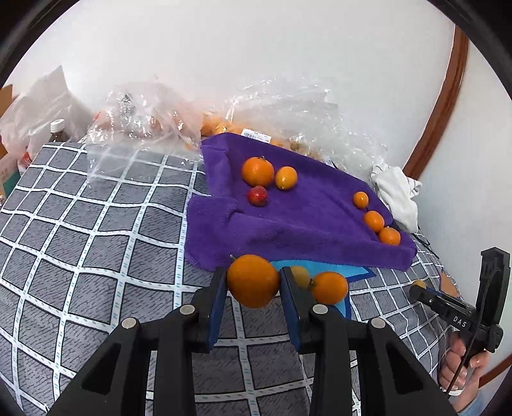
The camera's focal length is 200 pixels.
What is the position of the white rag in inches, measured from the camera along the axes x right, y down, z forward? (14.1, -3.2, 15.5)
